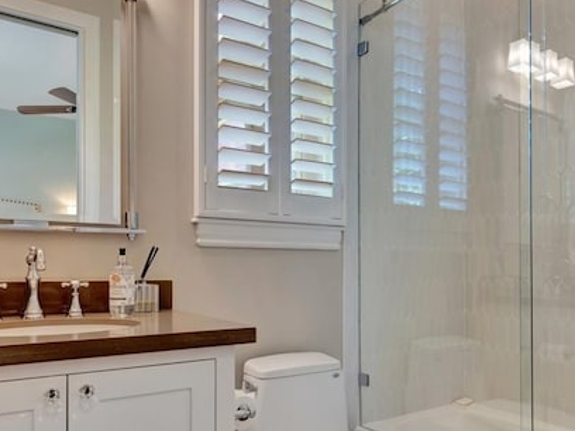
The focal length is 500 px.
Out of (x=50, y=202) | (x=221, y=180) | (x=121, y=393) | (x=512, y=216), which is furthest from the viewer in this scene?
(x=512, y=216)

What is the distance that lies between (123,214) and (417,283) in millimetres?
1262

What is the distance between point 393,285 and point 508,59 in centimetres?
106

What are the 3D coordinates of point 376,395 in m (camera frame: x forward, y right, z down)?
(2.16, 0.39, 0.79)

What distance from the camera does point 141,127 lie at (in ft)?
5.68

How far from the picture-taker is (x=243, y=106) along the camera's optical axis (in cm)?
189

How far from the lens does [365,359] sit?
86.3 inches

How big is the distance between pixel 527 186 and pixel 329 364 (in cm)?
113

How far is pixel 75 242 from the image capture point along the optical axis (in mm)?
1570

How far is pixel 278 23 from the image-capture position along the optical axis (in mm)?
2030

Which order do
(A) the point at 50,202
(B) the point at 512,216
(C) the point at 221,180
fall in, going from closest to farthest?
(A) the point at 50,202
(C) the point at 221,180
(B) the point at 512,216

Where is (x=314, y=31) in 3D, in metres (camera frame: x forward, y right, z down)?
(2.13, 0.11, -0.74)

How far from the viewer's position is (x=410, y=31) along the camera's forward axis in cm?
228

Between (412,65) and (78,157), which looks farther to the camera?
(412,65)

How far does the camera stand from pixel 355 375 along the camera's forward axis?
7.19ft

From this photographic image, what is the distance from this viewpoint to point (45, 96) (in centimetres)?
156

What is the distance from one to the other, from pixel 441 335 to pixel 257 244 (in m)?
0.94

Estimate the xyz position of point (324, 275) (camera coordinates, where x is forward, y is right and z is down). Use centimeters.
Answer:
(211, 16, 26)

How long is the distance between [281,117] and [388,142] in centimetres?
54

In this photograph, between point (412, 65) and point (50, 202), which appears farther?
point (412, 65)

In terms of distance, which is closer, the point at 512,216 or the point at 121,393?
the point at 121,393

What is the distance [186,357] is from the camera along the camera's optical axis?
114 centimetres

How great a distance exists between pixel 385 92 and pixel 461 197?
22.5 inches
